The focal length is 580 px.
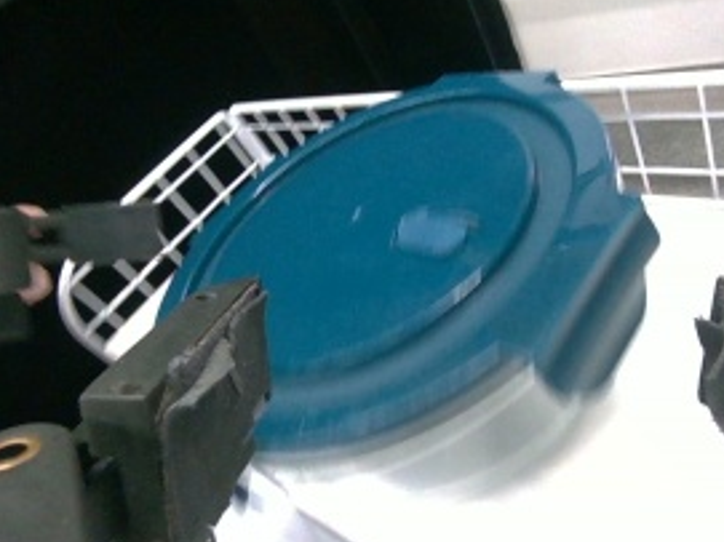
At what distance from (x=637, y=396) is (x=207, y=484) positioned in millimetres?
357

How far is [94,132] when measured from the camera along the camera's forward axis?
1.048 meters

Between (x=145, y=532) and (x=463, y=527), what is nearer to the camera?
(x=145, y=532)

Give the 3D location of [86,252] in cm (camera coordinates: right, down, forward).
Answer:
(-10.8, -0.7, 24.5)

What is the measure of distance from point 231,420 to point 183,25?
1.154m

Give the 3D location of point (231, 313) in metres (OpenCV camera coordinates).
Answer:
(-0.020, 0.007, 0.092)

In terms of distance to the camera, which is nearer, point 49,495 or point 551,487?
point 49,495

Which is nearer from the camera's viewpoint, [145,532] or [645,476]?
[145,532]

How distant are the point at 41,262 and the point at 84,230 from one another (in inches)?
0.81

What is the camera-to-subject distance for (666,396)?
0.357 meters

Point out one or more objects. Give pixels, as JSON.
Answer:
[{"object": "lid", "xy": [404, 265]}]

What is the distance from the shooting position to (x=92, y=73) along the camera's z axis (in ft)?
3.364

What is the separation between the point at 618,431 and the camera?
35.8cm

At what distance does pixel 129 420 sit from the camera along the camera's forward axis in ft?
0.230

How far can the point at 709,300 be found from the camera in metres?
0.388

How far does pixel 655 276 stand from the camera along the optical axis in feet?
1.394

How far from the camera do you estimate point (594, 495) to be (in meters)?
0.337

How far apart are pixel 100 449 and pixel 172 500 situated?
0.010m
